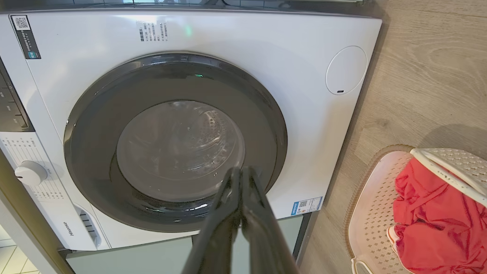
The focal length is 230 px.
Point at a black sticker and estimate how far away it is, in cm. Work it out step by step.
Pixel: (25, 36)
Edges: (18, 15), (32, 59)
Size in the image = sqrt((32 - 18)^2 + (59 - 15)^2) = 46 px
True size ≈ 7.1 cm
Distance = focal length * true size / size in the image = 230 * 7.1 / 46 = 35.5 cm
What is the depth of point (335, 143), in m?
0.660
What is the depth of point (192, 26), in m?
0.422
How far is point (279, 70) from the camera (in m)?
0.502
